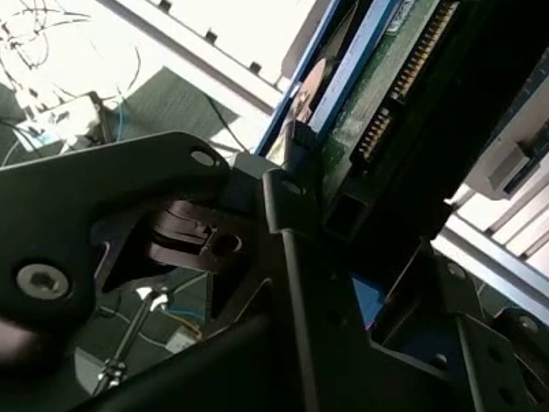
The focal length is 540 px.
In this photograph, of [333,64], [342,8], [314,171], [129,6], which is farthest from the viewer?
[129,6]

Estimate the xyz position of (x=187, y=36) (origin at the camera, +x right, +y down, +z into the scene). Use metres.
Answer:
(-0.065, -0.127, 0.410)

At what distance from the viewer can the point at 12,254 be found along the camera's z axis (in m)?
0.07

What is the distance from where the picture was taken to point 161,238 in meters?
0.11

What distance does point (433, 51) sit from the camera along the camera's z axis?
0.12m

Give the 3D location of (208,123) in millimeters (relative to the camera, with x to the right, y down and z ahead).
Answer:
(-162, -203, 1346)

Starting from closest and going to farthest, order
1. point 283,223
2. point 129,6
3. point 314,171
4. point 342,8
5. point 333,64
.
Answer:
point 283,223 < point 314,171 < point 333,64 < point 342,8 < point 129,6

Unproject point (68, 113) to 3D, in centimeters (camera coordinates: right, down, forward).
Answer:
(-50.7, -22.8, 135.6)

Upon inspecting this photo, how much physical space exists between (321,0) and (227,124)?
3.193 ft

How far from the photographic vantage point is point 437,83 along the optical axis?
0.12 m

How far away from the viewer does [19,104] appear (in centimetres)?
137.5

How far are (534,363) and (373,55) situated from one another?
0.296 feet

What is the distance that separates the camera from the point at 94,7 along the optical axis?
16.11 inches

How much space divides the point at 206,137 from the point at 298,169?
1240 mm

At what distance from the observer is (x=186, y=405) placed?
69 millimetres

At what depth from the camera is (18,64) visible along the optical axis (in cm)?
132.9

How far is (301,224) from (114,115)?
1336mm

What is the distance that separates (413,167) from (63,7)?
1.31m

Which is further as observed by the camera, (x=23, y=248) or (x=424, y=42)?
(x=424, y=42)

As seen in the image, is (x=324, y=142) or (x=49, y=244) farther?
(x=324, y=142)

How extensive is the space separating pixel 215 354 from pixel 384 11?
11.5cm

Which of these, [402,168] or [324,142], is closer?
[402,168]

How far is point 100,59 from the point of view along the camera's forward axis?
1302 mm
